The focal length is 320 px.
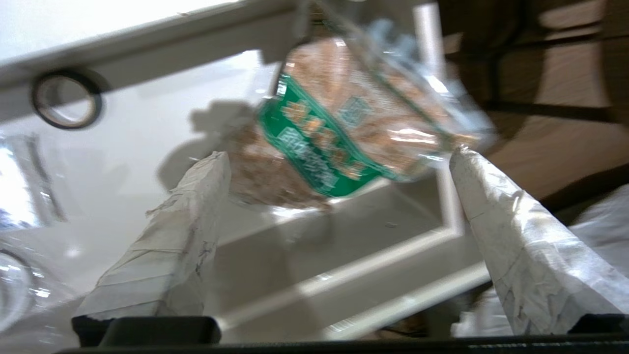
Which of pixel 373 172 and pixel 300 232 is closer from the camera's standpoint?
pixel 373 172

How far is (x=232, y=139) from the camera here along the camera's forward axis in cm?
35.3

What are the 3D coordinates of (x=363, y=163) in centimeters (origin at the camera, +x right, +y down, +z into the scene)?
(4.4, -1.8, 31.6)

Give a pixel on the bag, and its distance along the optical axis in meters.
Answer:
[343,128], 0.319 meters

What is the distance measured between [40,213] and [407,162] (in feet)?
1.352

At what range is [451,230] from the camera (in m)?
0.354

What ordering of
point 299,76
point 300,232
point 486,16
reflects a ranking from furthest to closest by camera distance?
point 486,16 > point 300,232 > point 299,76

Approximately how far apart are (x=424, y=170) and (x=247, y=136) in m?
0.189

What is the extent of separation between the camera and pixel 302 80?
311mm

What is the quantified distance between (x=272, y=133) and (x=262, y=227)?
0.554ft

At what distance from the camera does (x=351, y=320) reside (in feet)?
0.943

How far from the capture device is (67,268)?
1.316 ft

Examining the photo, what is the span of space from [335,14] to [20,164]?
36.6cm

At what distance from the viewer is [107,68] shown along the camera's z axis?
13.47 inches

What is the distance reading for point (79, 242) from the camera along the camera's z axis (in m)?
0.395

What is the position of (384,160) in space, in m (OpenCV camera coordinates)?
(0.063, -0.021, 0.307)

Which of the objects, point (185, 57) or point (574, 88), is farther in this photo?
point (574, 88)

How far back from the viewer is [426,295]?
0.295 m
